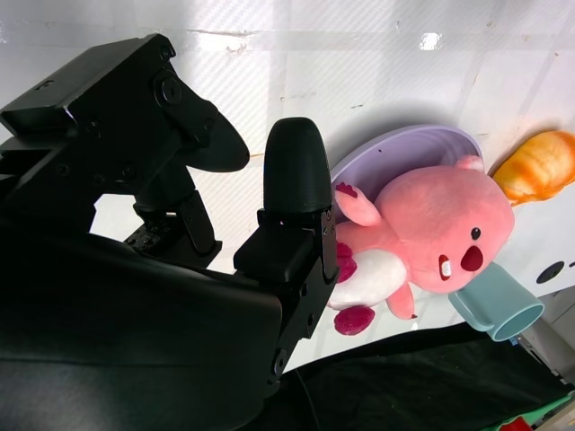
Question: What's the z-distance of the point at <433, 113> from the camera?
A) 176 mm
B) 314 mm
C) 562 mm
Answer: B

Question: Is the point at <492, 225> nearer the camera than the point at <464, 371>, or is it the reverse?
A) the point at <464, 371>
B) the point at <492, 225>
Answer: B

Question: In this image, which is closer: the point at <347, 118> or the point at <533, 362>?
A) the point at <347, 118>
B) the point at <533, 362>
Answer: A

Question: How far does the point at <474, 76> lie from the point of view of this shot?
A) 193 mm
B) 304 mm
Answer: B

Question: In this picture, how far from the camera is the point at <198, 251>?
A) 131 mm
B) 65 mm
Answer: A

Question: What's the as-the-crow-flies distance from the point at <198, 251> to the point at <492, 225>?
A) 72 mm
B) 451 mm
C) 132 mm
D) 245 mm
Answer: D

